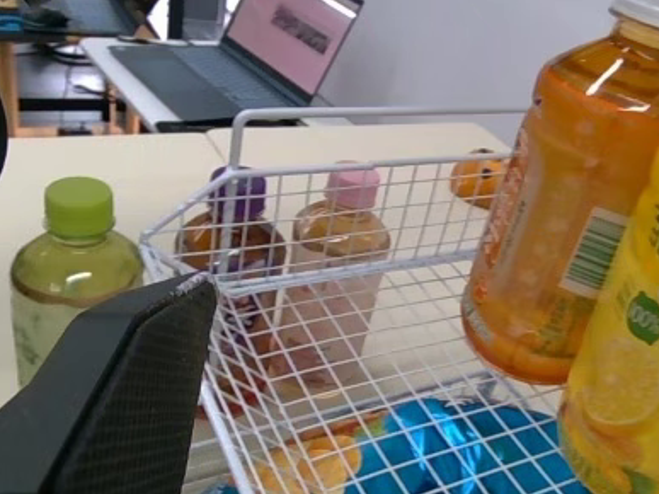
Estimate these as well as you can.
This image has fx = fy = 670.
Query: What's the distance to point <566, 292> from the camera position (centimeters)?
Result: approximately 25 centimeters
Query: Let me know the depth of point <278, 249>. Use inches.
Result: approximately 15 inches
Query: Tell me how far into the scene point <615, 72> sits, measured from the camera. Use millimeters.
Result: approximately 217 millimeters
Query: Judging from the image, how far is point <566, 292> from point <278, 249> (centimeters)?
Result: approximately 19 centimeters
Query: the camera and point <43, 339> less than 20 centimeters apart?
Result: no
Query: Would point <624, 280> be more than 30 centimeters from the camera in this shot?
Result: no
